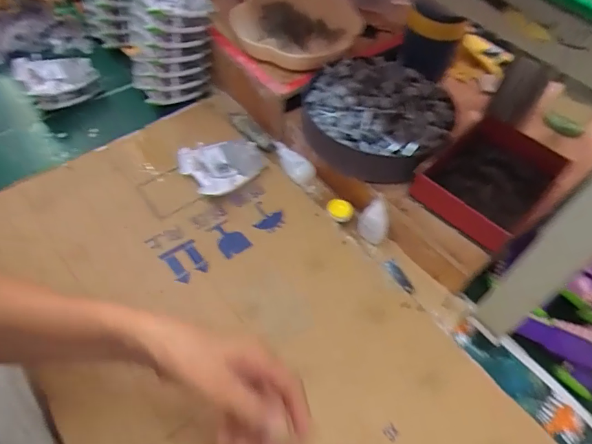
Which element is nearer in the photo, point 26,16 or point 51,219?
point 51,219

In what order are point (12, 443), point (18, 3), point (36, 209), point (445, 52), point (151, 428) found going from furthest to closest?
1. point (18, 3)
2. point (445, 52)
3. point (36, 209)
4. point (12, 443)
5. point (151, 428)

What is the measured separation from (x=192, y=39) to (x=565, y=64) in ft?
1.669

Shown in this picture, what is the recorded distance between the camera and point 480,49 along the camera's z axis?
776mm

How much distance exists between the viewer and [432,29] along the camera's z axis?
658 mm

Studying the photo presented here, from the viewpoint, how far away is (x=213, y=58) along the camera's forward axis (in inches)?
28.11

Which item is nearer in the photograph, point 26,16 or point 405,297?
point 405,297

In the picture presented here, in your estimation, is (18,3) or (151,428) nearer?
(151,428)

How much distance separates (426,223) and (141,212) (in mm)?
379

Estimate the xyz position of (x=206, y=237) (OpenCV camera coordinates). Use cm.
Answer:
(-11.7, 2.0, 59.1)

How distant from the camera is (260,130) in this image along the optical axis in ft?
2.333

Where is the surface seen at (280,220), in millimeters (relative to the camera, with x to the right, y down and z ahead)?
(-21, -1, 610)

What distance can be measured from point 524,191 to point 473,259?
14.0 centimetres

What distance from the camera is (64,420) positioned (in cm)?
45.3

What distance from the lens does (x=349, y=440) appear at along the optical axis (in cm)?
46.0

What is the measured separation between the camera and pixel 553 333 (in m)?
0.554

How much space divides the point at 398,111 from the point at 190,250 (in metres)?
0.340

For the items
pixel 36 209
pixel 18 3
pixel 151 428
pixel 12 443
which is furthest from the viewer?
pixel 18 3

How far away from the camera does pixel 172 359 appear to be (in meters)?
0.360

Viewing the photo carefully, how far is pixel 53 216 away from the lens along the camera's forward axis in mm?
599

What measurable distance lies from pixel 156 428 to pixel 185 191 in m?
0.308

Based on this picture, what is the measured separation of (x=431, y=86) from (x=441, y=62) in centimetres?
10.3

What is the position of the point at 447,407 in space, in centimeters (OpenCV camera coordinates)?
(16.4, 20.0, 48.5)
